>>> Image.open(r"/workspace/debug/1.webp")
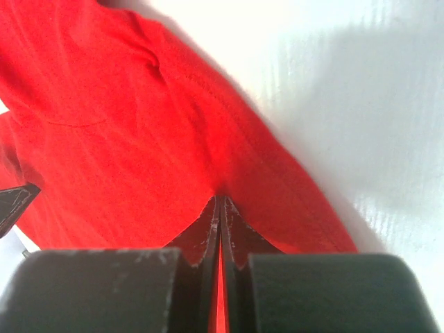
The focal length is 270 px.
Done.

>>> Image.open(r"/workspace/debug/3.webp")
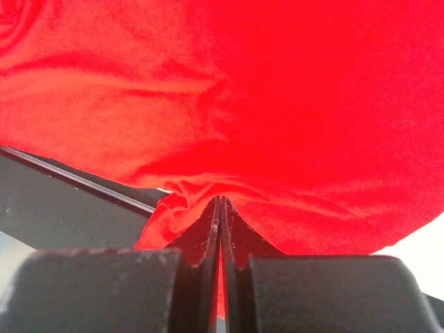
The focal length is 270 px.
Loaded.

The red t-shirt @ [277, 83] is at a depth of 7.7 in.
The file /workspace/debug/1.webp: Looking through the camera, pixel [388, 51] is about 3.1 in away.
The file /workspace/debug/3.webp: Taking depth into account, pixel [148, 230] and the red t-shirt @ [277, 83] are 7.4 in apart.
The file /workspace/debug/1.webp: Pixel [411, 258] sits 4.2 in from the camera.
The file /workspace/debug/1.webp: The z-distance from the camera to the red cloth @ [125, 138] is 6.8 in.
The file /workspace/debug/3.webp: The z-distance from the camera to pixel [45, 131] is 11.6 in.
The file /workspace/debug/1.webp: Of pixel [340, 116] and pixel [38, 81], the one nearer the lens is pixel [340, 116].
